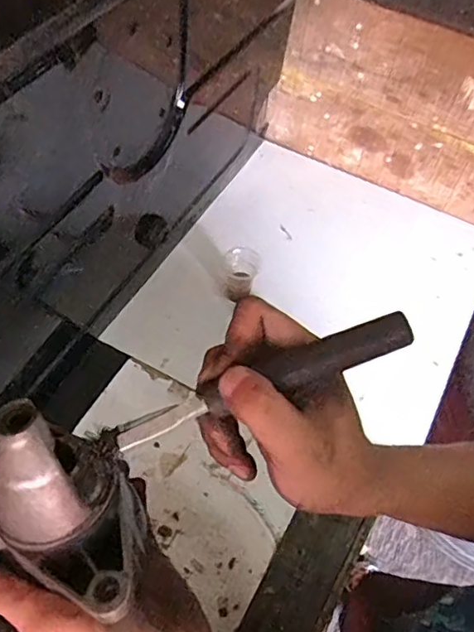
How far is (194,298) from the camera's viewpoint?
1.029 m

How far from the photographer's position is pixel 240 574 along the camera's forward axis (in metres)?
0.778

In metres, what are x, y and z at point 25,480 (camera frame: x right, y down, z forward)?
(-0.095, 0.074, 0.250)

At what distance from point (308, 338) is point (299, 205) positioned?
2.992ft

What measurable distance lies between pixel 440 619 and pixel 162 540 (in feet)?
1.634

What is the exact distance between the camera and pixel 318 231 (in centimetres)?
114.0

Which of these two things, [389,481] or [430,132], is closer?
[389,481]

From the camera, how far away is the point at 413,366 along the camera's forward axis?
1.018 m

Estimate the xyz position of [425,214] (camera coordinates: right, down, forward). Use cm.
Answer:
(38.9, -20.9, 116.5)

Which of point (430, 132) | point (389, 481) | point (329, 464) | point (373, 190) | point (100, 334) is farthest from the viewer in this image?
point (373, 190)

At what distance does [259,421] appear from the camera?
0.259 meters

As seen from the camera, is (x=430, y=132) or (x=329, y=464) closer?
(x=329, y=464)

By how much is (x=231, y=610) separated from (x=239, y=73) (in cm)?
98.8

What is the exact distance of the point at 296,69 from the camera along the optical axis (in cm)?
112.5

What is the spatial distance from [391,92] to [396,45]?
8.7 cm

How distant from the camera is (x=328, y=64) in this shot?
108.9 centimetres

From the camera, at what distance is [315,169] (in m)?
1.222

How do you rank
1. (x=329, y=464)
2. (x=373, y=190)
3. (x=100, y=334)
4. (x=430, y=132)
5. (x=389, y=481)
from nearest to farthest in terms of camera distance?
1. (x=329, y=464)
2. (x=389, y=481)
3. (x=100, y=334)
4. (x=430, y=132)
5. (x=373, y=190)

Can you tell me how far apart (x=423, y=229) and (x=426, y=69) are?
11.94 inches

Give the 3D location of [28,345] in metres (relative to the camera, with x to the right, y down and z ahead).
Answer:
(-0.336, 0.048, 0.900)

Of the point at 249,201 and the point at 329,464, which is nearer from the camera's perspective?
the point at 329,464

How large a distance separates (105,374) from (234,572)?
0.386m

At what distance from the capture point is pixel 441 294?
1123mm
